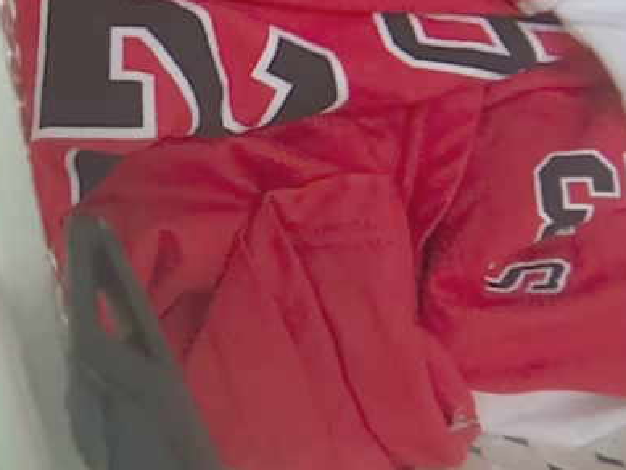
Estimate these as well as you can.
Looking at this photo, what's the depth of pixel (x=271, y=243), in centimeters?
23.3 cm.
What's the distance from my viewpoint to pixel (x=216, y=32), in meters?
0.223 m.
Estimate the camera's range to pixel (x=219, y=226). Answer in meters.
0.234 m.
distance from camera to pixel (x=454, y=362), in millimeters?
249 mm.
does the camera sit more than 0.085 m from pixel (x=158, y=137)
Yes.
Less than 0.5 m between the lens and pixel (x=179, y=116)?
Yes.
